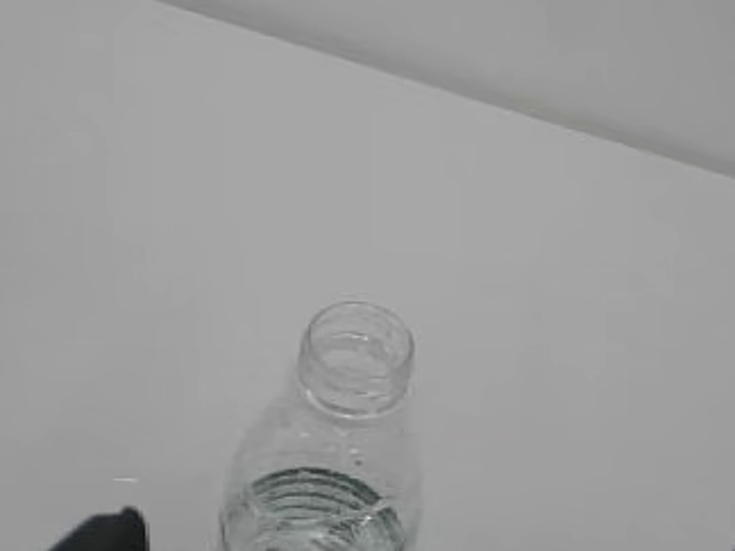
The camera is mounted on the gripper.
nearer the camera? pixel (198, 454) or pixel (550, 171) -> pixel (198, 454)
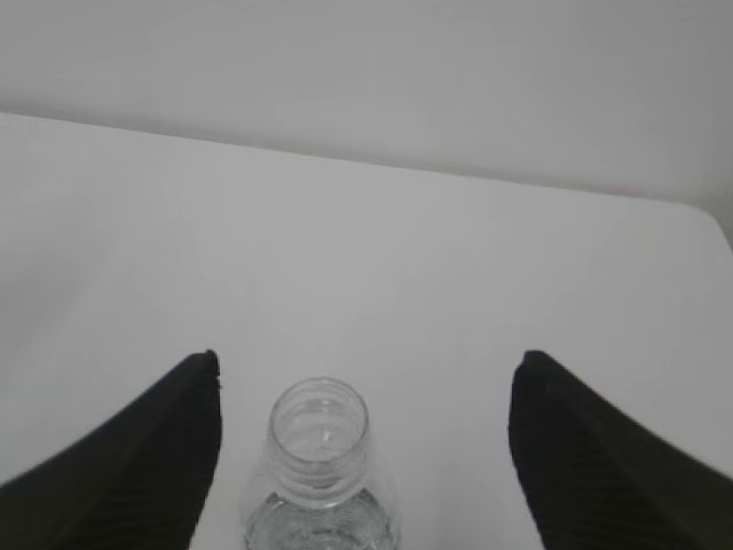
nearer the camera? pixel (505, 363) or pixel (105, 169) -> pixel (505, 363)
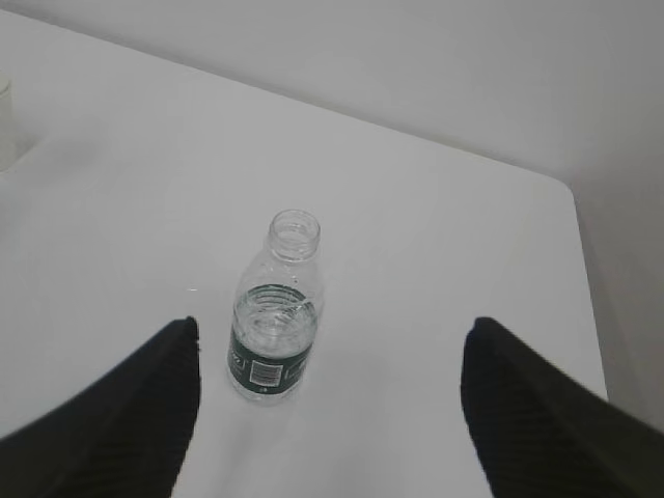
nearer the camera? pixel (442, 389) or pixel (160, 24) -> pixel (442, 389)
